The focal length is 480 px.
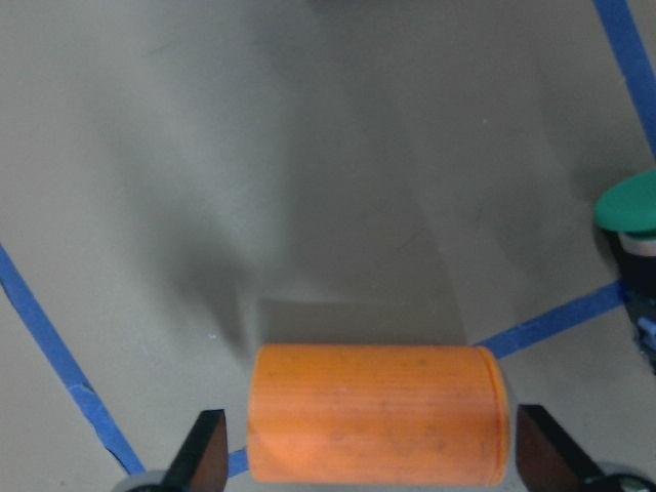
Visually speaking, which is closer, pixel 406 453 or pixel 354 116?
pixel 406 453

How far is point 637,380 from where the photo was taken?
0.19 meters

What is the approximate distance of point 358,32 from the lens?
0.17 meters

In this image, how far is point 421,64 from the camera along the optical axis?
0.546 ft

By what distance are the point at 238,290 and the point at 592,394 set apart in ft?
0.48

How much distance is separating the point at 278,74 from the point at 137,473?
0.17 m

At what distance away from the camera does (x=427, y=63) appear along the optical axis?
0.17 meters

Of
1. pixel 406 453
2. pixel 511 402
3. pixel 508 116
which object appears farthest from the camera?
pixel 511 402

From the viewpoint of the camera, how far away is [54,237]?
0.18m

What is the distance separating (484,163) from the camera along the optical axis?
6.79 inches

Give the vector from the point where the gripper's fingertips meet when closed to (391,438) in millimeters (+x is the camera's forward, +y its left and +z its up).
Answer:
(-13, -6, -1)

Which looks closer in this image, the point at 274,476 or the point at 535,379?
the point at 274,476

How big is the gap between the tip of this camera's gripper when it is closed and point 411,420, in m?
0.02

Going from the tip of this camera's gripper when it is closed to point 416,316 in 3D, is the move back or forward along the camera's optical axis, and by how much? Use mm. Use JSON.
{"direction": "forward", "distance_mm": 24}

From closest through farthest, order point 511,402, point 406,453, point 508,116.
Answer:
point 406,453, point 508,116, point 511,402

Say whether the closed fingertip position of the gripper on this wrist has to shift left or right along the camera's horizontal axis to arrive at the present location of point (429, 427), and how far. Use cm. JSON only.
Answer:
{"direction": "right", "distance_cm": 1.8}

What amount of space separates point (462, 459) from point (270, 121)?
130mm

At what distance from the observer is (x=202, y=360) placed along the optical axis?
0.19m

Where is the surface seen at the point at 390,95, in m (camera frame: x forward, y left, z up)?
(0.169, -0.021, 0.054)

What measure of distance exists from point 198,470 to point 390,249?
99mm

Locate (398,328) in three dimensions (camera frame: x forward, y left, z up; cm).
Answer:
(18.5, -2.6, -3.1)

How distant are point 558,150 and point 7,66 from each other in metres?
0.20

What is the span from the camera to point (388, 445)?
0.15 metres

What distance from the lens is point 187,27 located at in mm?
166

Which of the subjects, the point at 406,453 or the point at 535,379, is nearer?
the point at 406,453

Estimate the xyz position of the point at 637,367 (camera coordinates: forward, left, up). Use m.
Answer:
(0.186, -0.120, -0.047)

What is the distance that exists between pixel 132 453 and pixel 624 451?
7.99 inches
